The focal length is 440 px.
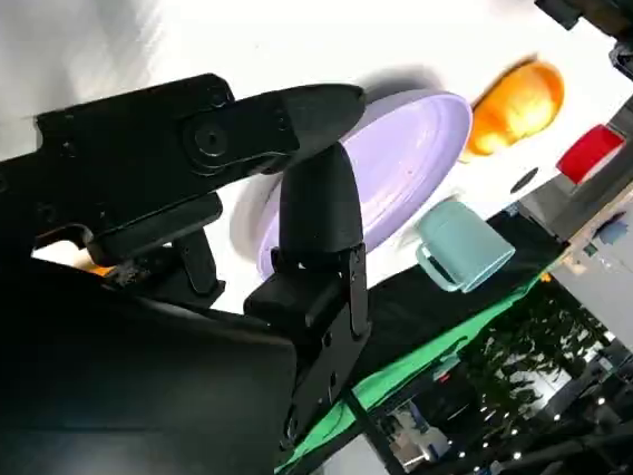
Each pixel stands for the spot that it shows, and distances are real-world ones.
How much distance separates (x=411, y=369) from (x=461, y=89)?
81.1 centimetres

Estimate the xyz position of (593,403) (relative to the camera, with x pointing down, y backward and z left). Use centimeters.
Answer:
(135.0, -356.0, -225.1)

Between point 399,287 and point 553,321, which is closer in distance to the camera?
point 399,287

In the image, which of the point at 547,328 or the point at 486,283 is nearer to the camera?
the point at 486,283

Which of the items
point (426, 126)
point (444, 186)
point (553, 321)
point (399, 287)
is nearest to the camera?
point (426, 126)

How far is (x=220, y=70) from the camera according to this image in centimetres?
19.0

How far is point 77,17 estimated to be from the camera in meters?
0.140

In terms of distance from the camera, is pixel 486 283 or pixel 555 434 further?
pixel 555 434

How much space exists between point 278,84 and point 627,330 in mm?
3011

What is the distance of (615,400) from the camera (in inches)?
136.39

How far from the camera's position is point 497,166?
555 mm

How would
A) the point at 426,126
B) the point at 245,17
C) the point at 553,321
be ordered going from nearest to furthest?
the point at 245,17 < the point at 426,126 < the point at 553,321

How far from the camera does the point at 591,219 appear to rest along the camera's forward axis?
2.091 meters

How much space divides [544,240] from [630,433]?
3.164 m

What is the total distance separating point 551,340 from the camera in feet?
11.085

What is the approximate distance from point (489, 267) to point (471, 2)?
0.290 m

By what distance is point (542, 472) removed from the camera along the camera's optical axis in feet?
12.162

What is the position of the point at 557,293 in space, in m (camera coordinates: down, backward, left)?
(0.421, -3.276, -1.797)

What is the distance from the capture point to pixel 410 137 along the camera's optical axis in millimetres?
341

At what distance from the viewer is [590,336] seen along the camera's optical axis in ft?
10.629

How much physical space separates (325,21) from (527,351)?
374.9 cm

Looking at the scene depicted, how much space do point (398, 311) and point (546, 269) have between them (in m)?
0.514

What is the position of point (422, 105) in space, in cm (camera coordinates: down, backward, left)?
(-9.0, -30.0, -7.2)
